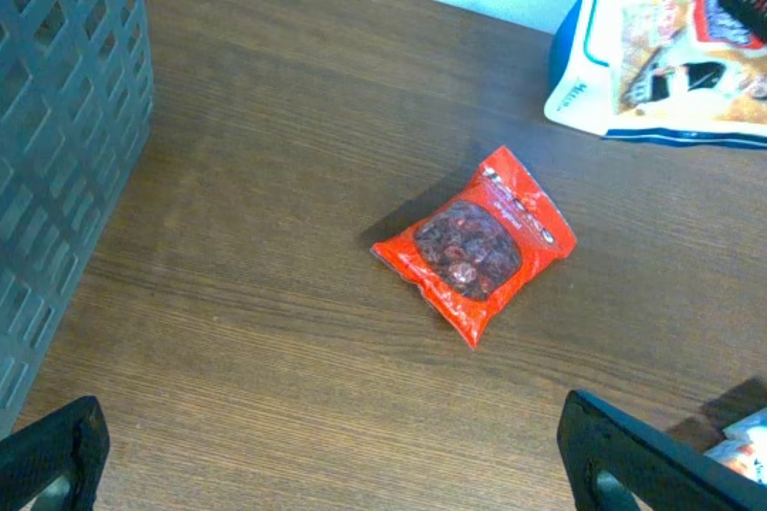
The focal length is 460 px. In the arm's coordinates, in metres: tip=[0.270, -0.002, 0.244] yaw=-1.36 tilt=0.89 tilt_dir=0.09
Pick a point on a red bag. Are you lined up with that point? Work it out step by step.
Red bag: pixel (487, 242)
Where the gripper would land if it went straight down: (280, 451)
Error right in the picture ≈ 0.163 m
Error up in the picture ≈ 0.163 m
Picture right, in the arm's axes = (cos(yaw), sin(yaw)) = (cos(-1.36), sin(-1.36)) = (0.209, -0.978)
Picture up, in the arm's axes = (-sin(yaw), cos(yaw)) = (0.978, 0.209)
Move = error right × picture right + error up × picture up = 0.163 × (0.209, -0.978) + 0.163 × (0.978, 0.209) = (0.193, -0.125) m
Target = tip + move = (0.270, -0.002) + (0.193, -0.125) = (0.463, -0.127) m
Distance to move = √(0.193² + (-0.125)²) = 0.230 m
Lined up (within 0.02 m)? 0.230 ≥ 0.02, so no
